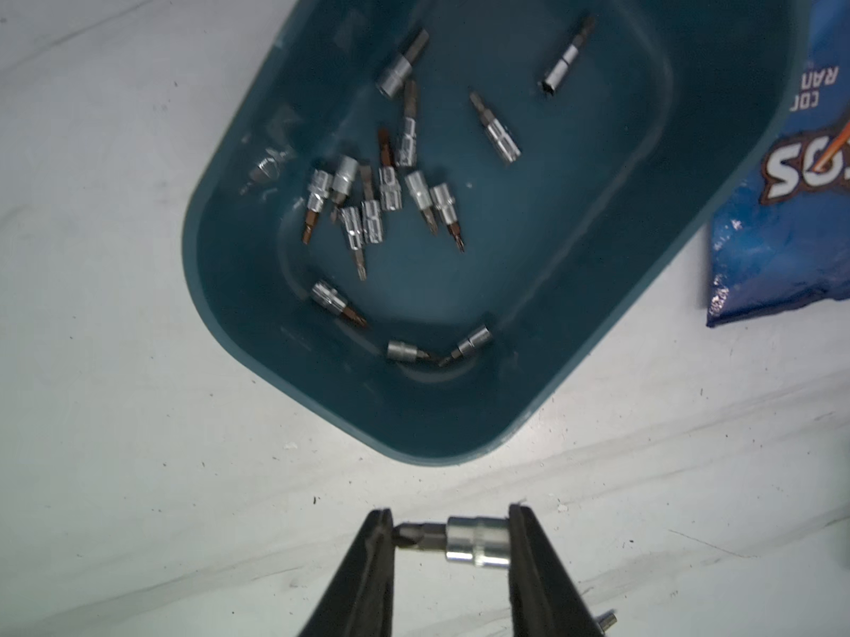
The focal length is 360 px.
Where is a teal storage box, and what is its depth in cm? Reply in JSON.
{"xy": [660, 118], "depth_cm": 19.0}
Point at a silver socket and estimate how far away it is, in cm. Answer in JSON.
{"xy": [391, 197], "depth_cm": 19.0}
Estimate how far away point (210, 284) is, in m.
0.15
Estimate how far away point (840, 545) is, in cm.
31.2
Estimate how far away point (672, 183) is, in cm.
16.8
